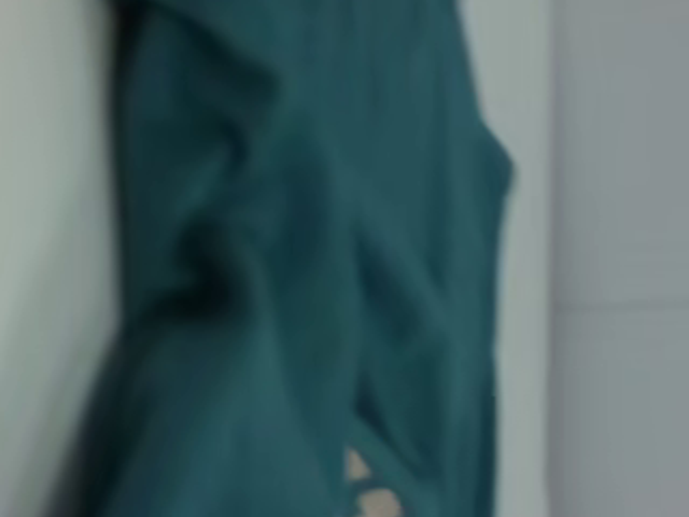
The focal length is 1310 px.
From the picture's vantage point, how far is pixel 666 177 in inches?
49.52

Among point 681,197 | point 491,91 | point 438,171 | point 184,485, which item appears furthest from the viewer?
point 681,197

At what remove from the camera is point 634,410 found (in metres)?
1.146

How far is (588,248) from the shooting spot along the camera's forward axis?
1.240 meters

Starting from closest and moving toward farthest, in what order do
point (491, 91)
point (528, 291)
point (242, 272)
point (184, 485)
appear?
point (184, 485), point (242, 272), point (491, 91), point (528, 291)

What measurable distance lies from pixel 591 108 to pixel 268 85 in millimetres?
1058

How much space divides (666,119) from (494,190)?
19.66 inches

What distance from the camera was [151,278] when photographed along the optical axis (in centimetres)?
29.0

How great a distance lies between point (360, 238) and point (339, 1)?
0.112 metres

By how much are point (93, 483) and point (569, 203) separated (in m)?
1.042

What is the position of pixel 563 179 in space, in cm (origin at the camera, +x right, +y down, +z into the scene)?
(20.5, -7.3, 128.6)

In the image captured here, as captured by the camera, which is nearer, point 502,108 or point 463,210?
point 463,210

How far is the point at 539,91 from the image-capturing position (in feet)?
4.012

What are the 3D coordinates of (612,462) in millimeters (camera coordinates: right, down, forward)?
(223, 171, 1125)

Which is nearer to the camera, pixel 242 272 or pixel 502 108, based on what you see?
pixel 242 272

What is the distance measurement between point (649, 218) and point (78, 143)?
1.019 meters

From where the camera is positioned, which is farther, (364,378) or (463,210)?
(463,210)

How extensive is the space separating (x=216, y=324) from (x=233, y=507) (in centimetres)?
4.2

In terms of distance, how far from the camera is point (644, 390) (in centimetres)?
115.3

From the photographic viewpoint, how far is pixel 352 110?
515 millimetres

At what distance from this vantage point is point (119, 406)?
0.888 ft

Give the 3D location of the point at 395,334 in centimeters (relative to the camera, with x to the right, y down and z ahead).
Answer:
(2.0, 3.0, 51.6)

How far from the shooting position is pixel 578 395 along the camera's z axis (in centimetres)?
116.5
